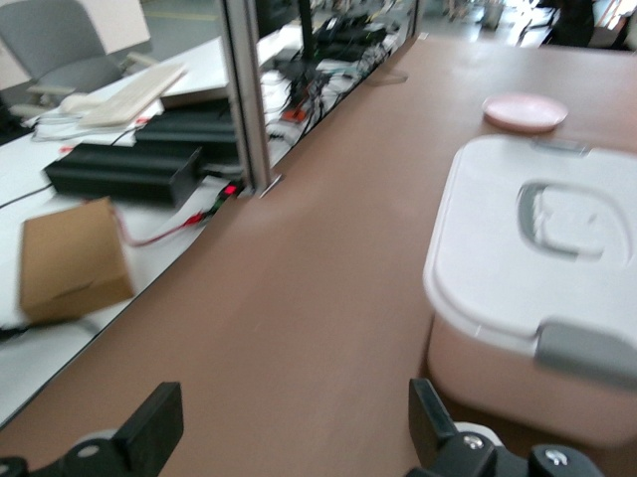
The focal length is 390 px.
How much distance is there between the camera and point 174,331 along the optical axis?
0.469m

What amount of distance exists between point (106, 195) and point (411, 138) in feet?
2.057

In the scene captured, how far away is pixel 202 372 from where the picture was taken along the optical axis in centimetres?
42.6

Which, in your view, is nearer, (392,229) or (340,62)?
(392,229)

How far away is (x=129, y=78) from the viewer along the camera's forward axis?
1233 millimetres

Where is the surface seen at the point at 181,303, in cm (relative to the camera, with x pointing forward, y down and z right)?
(50.2, 7.9, -18.3)

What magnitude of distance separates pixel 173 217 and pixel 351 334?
0.374 meters

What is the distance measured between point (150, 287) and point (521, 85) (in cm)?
114.2

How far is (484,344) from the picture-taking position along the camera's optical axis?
0.280 metres

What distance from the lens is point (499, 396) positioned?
1.094ft

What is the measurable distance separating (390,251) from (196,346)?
0.296 m

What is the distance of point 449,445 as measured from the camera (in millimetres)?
103

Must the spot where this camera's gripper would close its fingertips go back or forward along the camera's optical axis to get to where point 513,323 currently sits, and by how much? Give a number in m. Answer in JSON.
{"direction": "forward", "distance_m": 0.113}

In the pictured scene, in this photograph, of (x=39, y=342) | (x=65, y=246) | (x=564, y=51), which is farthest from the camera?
(x=564, y=51)

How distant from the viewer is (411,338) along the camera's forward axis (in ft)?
1.489

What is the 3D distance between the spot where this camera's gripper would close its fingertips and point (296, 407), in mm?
253

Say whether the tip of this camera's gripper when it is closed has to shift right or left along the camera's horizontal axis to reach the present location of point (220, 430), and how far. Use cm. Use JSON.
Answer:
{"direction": "left", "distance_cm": 8.9}

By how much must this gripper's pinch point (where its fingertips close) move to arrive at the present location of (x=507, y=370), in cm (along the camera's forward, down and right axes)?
(12.9, 3.5, 15.2)

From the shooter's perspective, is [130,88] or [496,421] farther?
[130,88]

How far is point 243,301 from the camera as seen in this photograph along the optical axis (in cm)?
50.4

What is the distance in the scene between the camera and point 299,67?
1158mm

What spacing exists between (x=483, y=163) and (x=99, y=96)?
1.116 m

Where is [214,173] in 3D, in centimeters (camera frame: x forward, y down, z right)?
(74.4, -13.4, -20.7)

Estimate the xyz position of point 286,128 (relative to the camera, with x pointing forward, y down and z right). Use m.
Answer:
(0.881, -0.261, -0.081)

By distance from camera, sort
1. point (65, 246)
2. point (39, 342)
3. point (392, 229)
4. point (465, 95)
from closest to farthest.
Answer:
point (39, 342) < point (65, 246) < point (392, 229) < point (465, 95)

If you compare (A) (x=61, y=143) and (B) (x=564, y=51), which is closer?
(A) (x=61, y=143)

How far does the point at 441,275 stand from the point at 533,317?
73mm
